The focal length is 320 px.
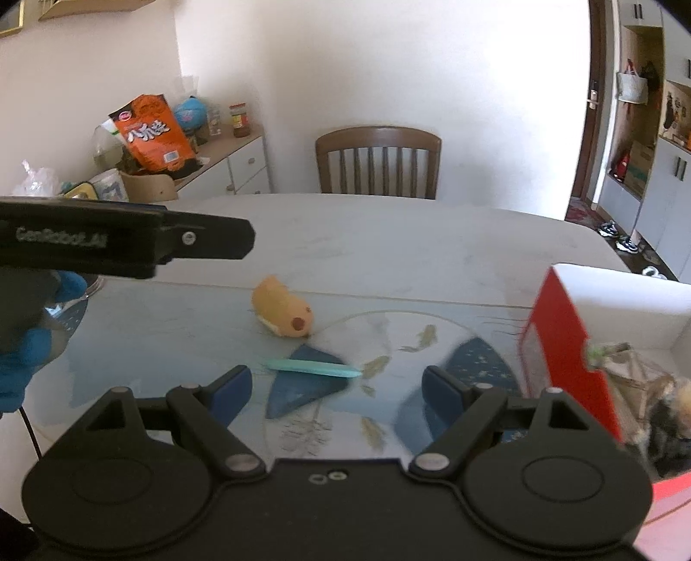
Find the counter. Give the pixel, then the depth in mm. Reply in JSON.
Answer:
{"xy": [389, 241], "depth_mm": 489}

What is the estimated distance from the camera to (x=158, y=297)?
16.55 inches

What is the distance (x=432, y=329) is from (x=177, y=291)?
34.9 centimetres

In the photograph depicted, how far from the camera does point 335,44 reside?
89.5cm

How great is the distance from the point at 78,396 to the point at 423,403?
0.39 metres

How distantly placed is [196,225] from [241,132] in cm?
119.9

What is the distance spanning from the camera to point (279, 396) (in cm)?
29.2

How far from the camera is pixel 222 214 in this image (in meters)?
0.61

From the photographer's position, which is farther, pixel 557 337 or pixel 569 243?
pixel 569 243

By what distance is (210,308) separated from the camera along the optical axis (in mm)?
396

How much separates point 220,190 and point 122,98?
0.53 metres

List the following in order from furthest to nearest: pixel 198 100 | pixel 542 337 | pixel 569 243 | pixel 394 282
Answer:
pixel 198 100 > pixel 569 243 > pixel 394 282 > pixel 542 337

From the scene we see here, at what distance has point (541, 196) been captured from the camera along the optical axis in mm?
1099

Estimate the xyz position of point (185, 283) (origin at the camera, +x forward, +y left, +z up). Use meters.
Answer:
(0.441, 0.224, 0.016)

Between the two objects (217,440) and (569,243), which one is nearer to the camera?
(217,440)

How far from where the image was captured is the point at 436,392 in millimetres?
120

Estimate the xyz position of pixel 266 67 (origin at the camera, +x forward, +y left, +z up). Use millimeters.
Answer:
(986, 271, 868)

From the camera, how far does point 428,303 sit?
379 millimetres
